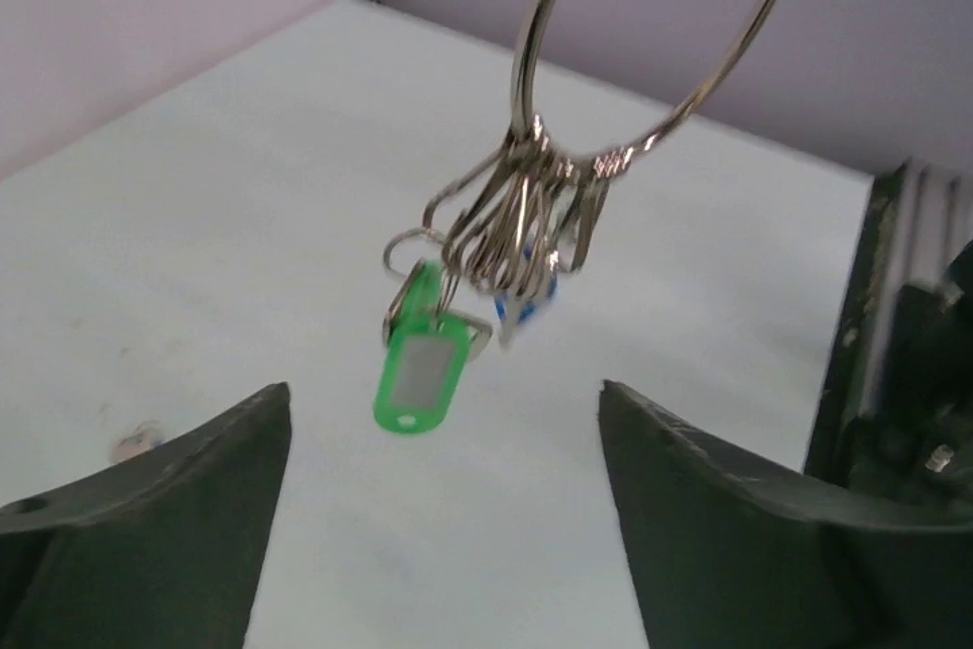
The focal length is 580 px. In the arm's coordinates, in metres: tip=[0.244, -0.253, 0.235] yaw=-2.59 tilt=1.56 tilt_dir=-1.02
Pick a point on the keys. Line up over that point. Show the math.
Keys: at (510, 223)
Spot straight below the gripper: (430, 620)
Gap right in the picture ≈ 0.014 m
Gap up in the picture ≈ 0.024 m
Picture right, in the arm's axes = (cos(yaw), sin(yaw)) = (cos(-2.59), sin(-2.59)) = (-0.852, -0.524)
Picture up, in the arm's axes = (-sin(yaw), cos(yaw)) = (0.524, -0.852)
Move = gap right · picture right + gap up · picture up = 0.014 · (-0.852, -0.524) + 0.024 · (0.524, -0.852) = (0.001, -0.028) m
Goal = tip + move = (0.244, -0.253) + (0.001, -0.028) = (0.245, -0.281) m
Distance to move = √(0.001² + (-0.028)²) = 0.028 m
Lined up already (within 0.02 m)? 0.028 ≥ 0.02, so no
